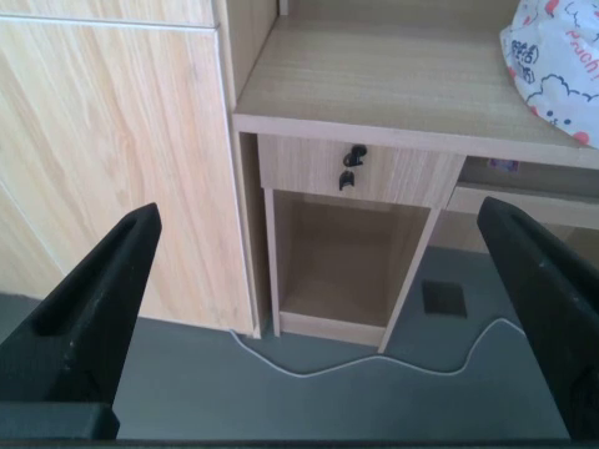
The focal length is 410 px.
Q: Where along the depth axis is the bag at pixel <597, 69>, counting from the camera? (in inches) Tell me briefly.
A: Maybe 20 inches.
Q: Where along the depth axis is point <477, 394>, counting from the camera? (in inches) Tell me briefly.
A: Maybe 41 inches.
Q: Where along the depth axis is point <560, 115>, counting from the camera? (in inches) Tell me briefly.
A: Maybe 22 inches.
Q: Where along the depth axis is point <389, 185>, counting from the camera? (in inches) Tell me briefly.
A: Maybe 25 inches.
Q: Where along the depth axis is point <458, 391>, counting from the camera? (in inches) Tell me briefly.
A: Maybe 41 inches.
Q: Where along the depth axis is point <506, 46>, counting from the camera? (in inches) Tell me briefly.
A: Maybe 26 inches.
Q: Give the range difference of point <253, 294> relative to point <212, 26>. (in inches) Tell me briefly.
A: Roughly 17 inches farther from the camera.
